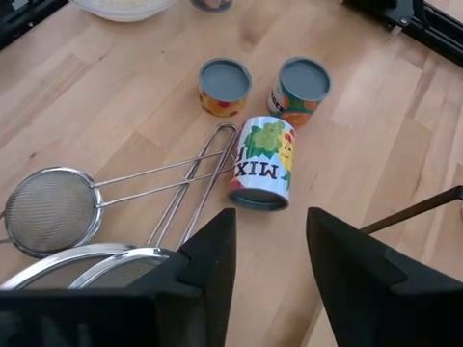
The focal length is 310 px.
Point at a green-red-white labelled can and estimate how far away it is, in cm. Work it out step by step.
Location: (263, 161)
Endpoints: (257, 209), (267, 115)
Apparent size = sqrt((267 - 257)^2 + (209 - 115)^2) = 95 px
Actual size ≈ 10.3 cm
Distance from the camera = focal length * actual size / apparent size = 310 * 10.3 / 95 = 33.6 cm
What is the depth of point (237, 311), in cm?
30.6
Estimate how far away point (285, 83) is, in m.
0.36
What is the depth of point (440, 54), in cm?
52.6
